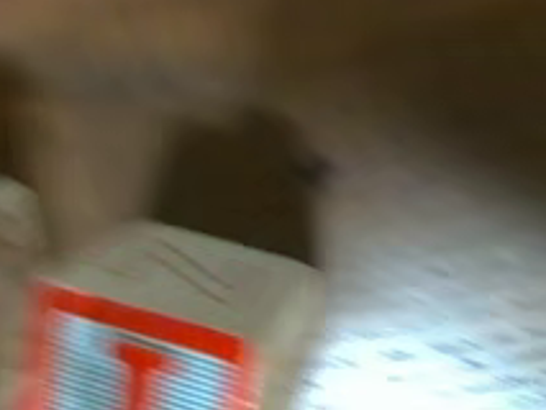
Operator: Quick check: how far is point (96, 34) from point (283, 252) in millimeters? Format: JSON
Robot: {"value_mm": 43}
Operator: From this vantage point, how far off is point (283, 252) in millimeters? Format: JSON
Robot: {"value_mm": 130}
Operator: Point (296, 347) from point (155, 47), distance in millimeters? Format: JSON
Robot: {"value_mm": 50}
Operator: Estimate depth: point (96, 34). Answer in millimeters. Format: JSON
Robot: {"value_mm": 131}
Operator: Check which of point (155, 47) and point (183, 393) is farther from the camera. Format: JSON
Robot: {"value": "point (155, 47)"}
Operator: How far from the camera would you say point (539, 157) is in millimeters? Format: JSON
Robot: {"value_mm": 115}
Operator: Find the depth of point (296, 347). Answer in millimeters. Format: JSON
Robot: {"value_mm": 129}
